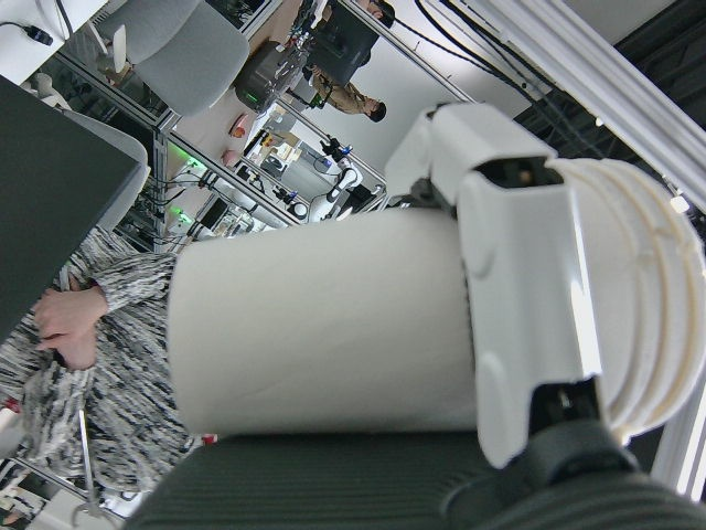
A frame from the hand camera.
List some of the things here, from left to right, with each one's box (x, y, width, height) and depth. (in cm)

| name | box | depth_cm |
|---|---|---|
| dark gray flat panel | [0, 76, 139, 264] | 47.5 |
| gray chair | [98, 0, 151, 116] | 180.5 |

